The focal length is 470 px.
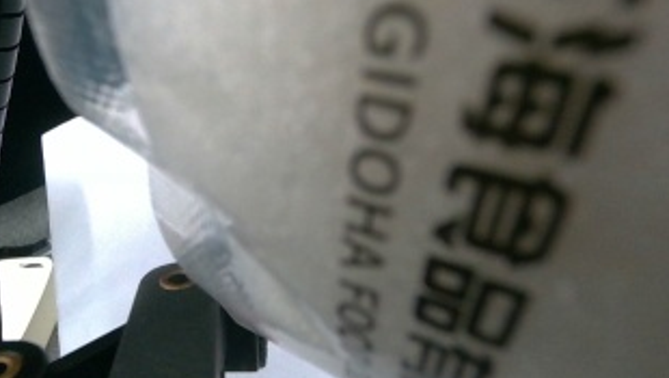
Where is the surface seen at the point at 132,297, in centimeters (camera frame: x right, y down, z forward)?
(-10.8, 5.8, 24.3)

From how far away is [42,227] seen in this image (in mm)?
1241

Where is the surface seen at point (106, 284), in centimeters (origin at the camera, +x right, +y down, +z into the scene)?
(-12.7, 5.3, 25.3)

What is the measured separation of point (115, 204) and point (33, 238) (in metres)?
1.17

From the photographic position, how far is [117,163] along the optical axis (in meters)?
0.31

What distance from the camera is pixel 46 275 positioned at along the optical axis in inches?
41.72

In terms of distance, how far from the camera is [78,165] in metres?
0.32

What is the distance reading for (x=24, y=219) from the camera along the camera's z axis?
1227 mm

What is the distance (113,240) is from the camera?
27.1 cm

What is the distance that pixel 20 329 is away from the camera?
0.95 meters

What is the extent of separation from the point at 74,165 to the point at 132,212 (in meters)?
0.08

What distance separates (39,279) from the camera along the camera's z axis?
3.448 feet

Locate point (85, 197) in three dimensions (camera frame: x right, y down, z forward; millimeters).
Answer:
(-166, 6, 300)

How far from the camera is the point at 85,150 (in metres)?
0.33
